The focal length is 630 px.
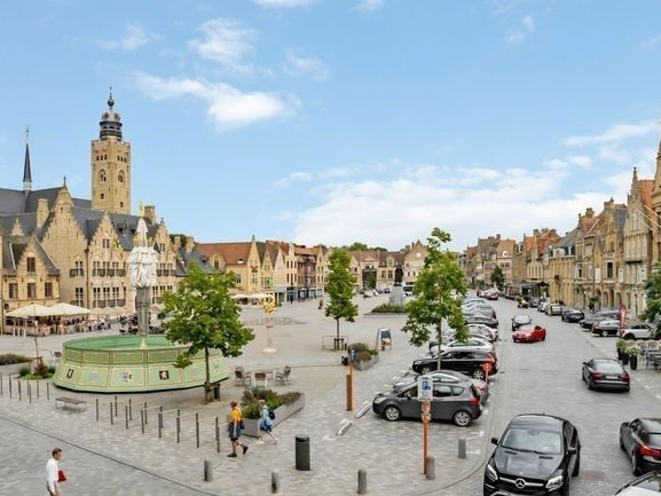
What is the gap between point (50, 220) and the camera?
228ft

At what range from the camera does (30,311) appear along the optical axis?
36.3 metres

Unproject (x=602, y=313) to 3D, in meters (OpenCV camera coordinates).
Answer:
(24.82, 5.99, 59.13)

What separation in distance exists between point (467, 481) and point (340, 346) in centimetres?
2697

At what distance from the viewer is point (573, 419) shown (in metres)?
21.9

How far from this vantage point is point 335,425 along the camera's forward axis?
21.1m

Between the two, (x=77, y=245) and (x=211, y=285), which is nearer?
(x=211, y=285)

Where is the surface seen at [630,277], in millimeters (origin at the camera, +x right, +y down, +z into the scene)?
(30125, 2985, 64962)

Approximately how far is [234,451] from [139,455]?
2.77 meters

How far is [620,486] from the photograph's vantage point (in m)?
15.2

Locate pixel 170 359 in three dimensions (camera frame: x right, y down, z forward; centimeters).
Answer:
(-721, 497, 2774)

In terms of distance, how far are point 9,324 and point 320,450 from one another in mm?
49899

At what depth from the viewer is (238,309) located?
25.1 metres

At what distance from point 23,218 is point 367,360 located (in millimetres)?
53572

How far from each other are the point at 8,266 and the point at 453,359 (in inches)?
1910

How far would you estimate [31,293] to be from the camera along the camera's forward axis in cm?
6227

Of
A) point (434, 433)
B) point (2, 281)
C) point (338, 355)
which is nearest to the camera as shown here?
point (434, 433)

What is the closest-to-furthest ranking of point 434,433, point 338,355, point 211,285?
point 434,433 → point 211,285 → point 338,355

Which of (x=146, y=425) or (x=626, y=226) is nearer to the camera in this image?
(x=146, y=425)

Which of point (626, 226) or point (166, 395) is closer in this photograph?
point (166, 395)

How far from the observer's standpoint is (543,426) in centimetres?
1539

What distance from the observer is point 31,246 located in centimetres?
6247

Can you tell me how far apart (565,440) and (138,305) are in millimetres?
27180
